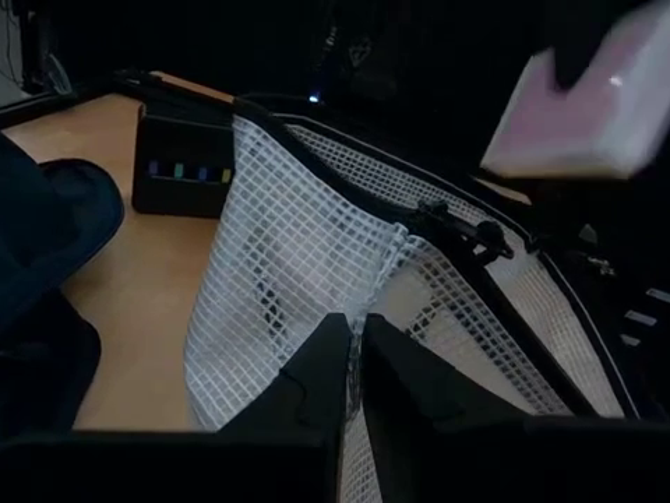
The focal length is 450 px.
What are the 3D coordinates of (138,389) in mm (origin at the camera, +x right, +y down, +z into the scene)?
(-130, 91, 288)

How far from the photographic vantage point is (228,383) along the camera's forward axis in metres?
0.140

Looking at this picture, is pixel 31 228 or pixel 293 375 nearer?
pixel 293 375

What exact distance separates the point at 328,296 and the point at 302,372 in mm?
56

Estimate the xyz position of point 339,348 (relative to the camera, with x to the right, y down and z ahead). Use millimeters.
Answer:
(1, 18, 82)

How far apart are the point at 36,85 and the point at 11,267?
2.804 meters

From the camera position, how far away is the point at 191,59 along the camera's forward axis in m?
1.318

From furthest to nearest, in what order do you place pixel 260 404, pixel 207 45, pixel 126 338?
1. pixel 207 45
2. pixel 126 338
3. pixel 260 404

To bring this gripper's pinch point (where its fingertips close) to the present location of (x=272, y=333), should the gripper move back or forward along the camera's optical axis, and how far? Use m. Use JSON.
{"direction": "forward", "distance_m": 0.027}

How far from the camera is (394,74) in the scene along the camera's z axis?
63.8cm

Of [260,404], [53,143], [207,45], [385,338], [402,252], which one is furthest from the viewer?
[207,45]

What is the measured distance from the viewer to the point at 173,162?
0.433m

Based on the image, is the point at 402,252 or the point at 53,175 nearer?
the point at 402,252

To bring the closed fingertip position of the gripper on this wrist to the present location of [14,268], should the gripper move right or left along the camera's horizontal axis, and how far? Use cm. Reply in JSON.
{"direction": "left", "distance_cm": 17.2}

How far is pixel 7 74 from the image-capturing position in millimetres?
2503

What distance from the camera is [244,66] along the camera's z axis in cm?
127.9

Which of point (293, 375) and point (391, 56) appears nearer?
point (293, 375)

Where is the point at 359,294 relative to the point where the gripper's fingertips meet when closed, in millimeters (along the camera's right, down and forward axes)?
(4, -9, 12)

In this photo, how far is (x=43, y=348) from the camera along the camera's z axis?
0.245 m

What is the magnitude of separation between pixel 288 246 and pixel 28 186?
0.231 meters

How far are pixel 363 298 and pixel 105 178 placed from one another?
0.365m

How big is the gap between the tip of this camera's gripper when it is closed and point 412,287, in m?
0.023

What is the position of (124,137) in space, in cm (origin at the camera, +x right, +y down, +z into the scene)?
(-28.0, -15.1, 58.1)

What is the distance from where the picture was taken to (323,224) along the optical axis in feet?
0.427

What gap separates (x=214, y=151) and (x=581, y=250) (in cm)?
59.2

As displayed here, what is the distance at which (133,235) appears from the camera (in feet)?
1.377

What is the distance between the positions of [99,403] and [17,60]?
3.022m
